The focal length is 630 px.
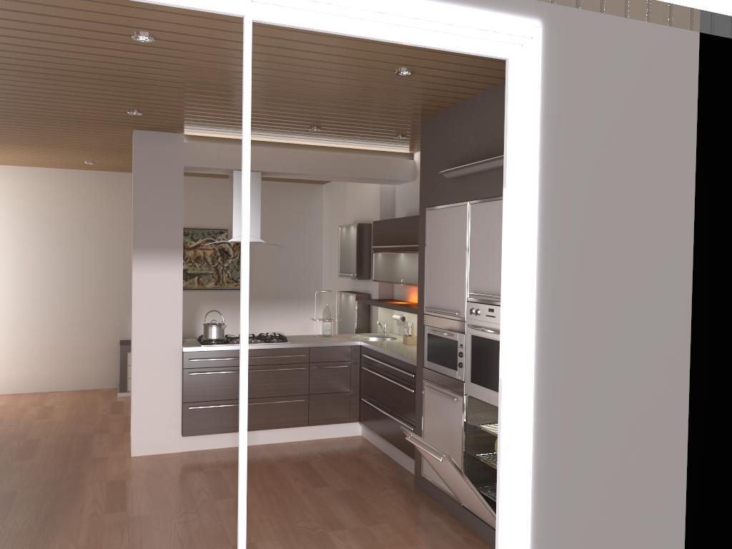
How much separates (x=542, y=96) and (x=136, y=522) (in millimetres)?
3429

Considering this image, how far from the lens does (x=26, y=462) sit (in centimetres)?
508

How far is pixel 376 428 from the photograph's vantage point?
18.1 ft

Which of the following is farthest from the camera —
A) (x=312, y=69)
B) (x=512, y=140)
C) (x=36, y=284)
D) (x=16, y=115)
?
(x=36, y=284)

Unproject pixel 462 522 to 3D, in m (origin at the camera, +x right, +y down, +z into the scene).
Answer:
(0.61, 1.58, 4.04)

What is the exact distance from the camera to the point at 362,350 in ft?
19.1

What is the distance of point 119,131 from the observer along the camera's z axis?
530 centimetres

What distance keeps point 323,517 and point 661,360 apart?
7.78 ft

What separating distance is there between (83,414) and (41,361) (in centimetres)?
148

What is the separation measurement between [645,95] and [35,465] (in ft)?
16.4

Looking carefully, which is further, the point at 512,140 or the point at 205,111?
the point at 205,111

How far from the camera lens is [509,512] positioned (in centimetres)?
258

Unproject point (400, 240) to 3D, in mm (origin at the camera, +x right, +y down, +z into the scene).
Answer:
(309, -303, 5655)

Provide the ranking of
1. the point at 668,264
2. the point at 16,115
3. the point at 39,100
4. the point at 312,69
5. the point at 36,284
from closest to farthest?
1. the point at 668,264
2. the point at 312,69
3. the point at 39,100
4. the point at 16,115
5. the point at 36,284

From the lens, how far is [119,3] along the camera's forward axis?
2594mm

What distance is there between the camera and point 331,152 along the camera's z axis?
19.2 ft

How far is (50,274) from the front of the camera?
7644mm

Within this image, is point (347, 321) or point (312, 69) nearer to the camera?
point (312, 69)

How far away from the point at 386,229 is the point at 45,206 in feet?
14.4

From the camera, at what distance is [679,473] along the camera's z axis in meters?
2.84

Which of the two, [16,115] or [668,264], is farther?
[16,115]

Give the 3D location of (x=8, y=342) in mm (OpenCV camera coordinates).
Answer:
(-4226, 799, 7503)

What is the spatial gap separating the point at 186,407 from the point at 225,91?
273 cm
